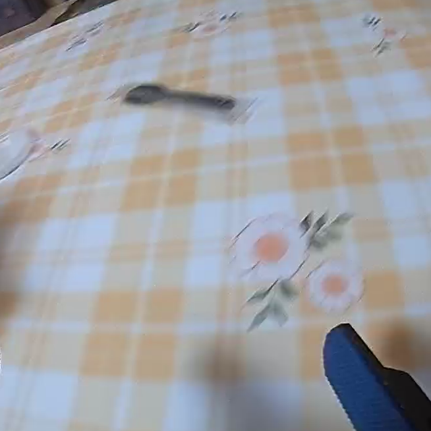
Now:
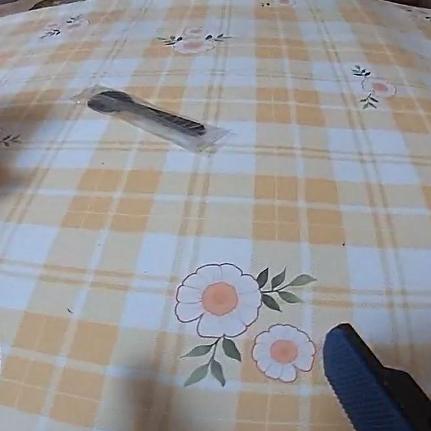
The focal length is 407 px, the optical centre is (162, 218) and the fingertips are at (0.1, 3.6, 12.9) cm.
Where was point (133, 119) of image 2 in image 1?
[167, 106]
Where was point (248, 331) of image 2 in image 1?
[300, 272]
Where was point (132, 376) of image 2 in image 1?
[200, 330]
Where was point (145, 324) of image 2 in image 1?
[207, 282]
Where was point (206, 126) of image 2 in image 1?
[235, 99]
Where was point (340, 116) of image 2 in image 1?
[357, 66]
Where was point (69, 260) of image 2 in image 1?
[131, 240]
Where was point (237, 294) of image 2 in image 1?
[286, 240]
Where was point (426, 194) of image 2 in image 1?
out of view
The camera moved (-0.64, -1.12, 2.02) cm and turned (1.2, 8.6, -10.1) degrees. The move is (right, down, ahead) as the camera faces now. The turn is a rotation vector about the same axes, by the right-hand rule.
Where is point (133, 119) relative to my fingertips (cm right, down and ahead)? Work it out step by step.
Match in image 1: (167, 106)
Lens distortion: small
Corrected for the turn = (167, 106) rotated by (-1.2, -8.6, 10.1) degrees = (125, 112)
Disparity in x = 125 - 133 = -8 px, too small to triangulate
Depth by eye ≈ 28.8 cm
Right of the camera ≈ -2.1 cm
Down from the camera ≈ -7.2 cm
Offset = (right, down, depth) - fingertips = (-2.1, -7.2, 28.8) - (0.1, 3.6, 12.9) = (-2.2, -10.8, 15.9) cm
Between the fingers? no
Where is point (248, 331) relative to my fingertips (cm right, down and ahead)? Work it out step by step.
Match in image 1: (300, 272)
Lens distortion: small
Corrected for the turn = (300, 272) rotated by (-1.2, -8.6, 10.1) degrees = (224, 296)
Disparity in y = 296 - 331 = -35 px
Pixels from centre = 296 - 218 = 78 px
Depth = (focal length * move down - pixels from centre * move ahead) / disparity = (407 * (-1.12) - 78 * 2.02) / (-35) = (-455.84 - 157.56) / (-35) = -613.4 / (-35) = 17.5 cm
Right of the camera ≈ 3.8 cm
Down from the camera ≈ 5.1 cm
Offset = (right, down, depth) - fingertips = (3.8, 5.1, 17.5) - (0.1, 3.6, 12.9) = (3.7, 1.5, 4.6) cm
Between the fingers? no
